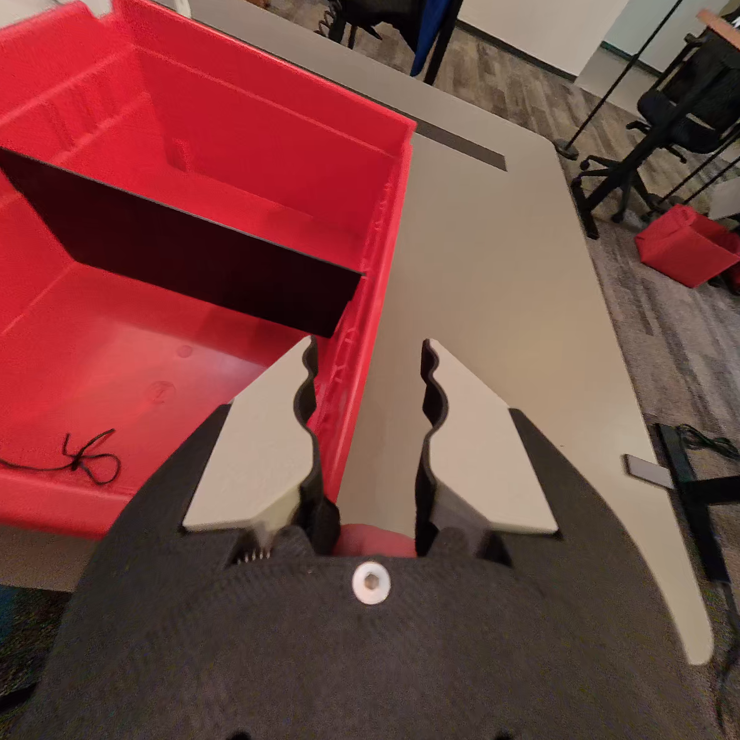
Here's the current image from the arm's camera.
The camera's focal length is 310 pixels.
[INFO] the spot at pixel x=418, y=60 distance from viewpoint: 5.1 feet
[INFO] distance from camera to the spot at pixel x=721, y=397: 5.2 feet
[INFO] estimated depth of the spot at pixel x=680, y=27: 12.7 feet
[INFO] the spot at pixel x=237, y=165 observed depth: 0.9 feet
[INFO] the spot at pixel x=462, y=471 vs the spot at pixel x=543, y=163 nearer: the spot at pixel x=462, y=471
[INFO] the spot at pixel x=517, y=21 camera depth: 10.4 feet
